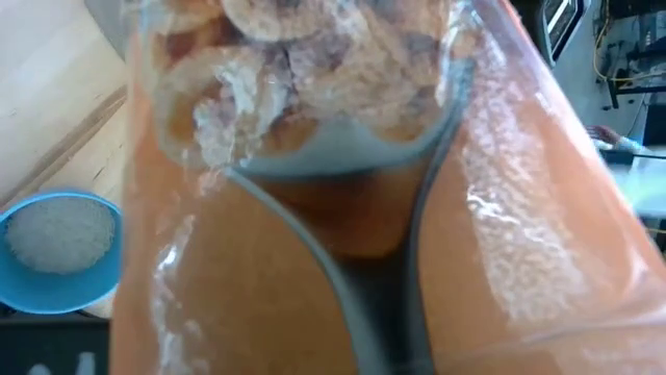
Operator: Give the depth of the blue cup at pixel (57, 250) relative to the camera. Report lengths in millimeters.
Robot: 283 mm
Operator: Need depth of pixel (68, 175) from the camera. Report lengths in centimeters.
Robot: 28.2 cm
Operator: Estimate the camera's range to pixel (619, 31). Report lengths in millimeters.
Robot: 3771 mm
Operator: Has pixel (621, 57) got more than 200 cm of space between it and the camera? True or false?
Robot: True
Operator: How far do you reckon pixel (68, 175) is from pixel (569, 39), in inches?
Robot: 28.3 in
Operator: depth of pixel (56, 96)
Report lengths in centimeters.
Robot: 27.0 cm
